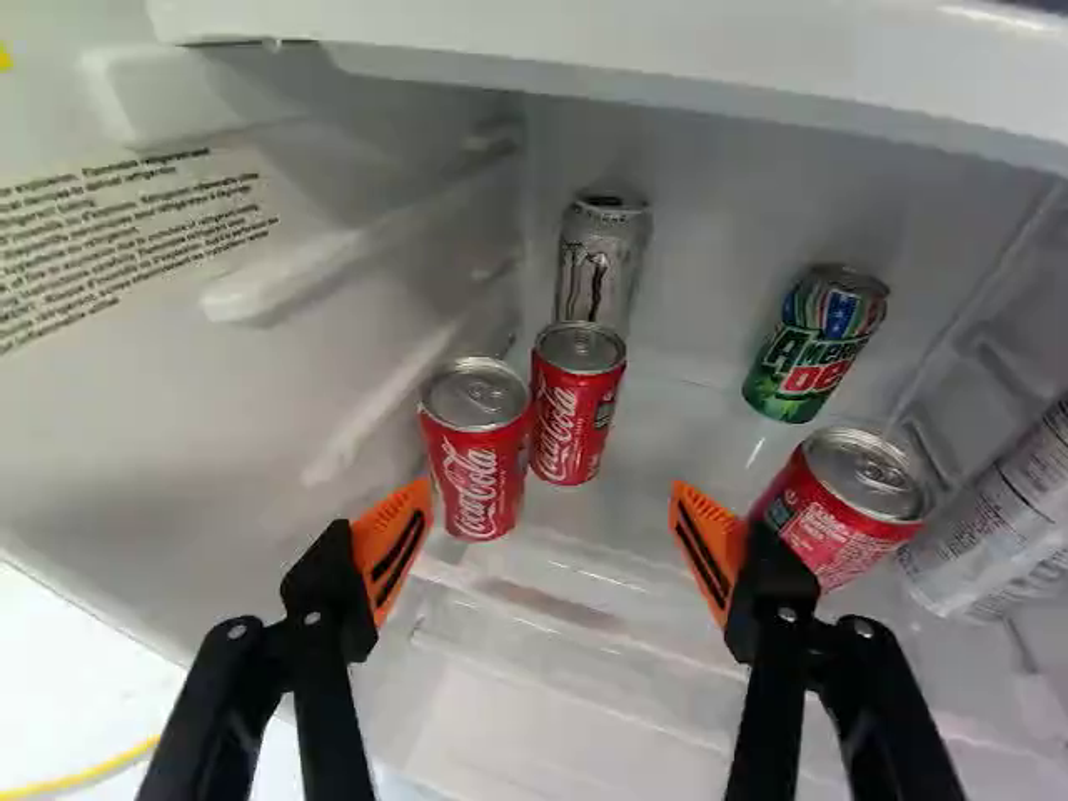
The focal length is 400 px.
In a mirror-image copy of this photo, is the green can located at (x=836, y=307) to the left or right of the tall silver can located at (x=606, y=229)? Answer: Left.
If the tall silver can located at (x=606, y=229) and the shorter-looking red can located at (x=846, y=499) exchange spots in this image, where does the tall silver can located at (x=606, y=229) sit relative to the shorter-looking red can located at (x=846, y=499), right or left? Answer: Right.
